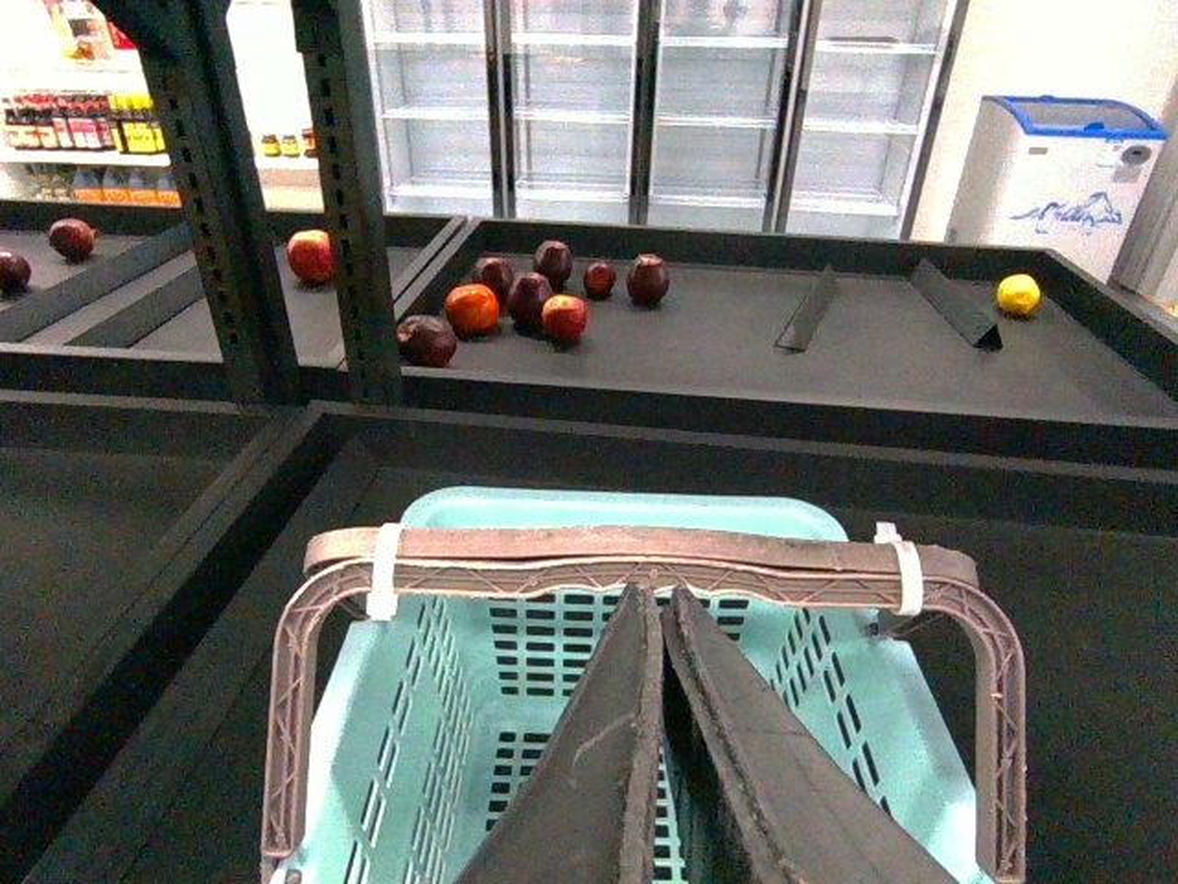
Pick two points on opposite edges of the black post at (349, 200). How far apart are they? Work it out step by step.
Real span ≈ 5.7 cm
Edge pixels: (324, 204), (381, 196)
Span in the image = √((381 − 324)² + (204 − 196)²) = 58 px
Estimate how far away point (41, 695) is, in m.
0.485
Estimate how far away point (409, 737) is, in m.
0.409
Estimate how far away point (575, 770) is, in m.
0.065
